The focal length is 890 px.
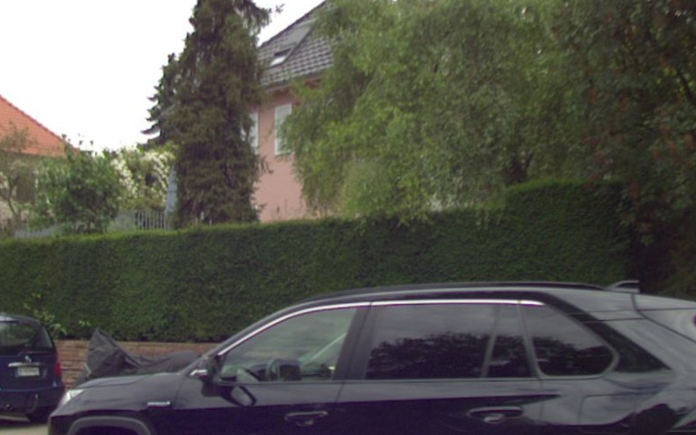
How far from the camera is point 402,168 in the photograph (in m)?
12.3

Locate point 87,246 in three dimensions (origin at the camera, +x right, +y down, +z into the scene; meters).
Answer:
(-4.47, 0.47, 14.85)

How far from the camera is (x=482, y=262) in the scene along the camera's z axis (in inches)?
467

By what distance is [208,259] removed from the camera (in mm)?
13775

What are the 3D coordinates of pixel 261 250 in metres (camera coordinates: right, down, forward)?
(-1.30, 0.49, 13.34)

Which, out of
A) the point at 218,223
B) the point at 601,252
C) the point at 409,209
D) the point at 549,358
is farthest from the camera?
the point at 218,223

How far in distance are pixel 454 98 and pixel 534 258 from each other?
239cm

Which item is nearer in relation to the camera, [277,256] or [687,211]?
[687,211]

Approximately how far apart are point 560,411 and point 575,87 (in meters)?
7.48

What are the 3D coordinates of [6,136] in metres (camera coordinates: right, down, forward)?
(-15.49, -3.66, 38.99)

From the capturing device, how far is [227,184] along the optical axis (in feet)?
57.2

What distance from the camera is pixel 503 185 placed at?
1232 centimetres

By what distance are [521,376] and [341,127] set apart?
32.0ft

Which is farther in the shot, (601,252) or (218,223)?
(218,223)

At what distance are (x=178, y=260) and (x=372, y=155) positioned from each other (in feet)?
11.6

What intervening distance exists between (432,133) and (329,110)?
3889 millimetres

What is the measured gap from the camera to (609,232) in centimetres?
1120

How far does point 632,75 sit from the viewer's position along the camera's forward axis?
32.3 feet

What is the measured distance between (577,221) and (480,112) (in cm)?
209

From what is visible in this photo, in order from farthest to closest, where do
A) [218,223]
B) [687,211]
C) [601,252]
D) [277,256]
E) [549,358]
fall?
[218,223] > [277,256] > [601,252] > [687,211] > [549,358]

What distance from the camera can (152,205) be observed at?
35188mm

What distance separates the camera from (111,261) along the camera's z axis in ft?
48.0

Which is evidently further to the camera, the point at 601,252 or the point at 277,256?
the point at 277,256
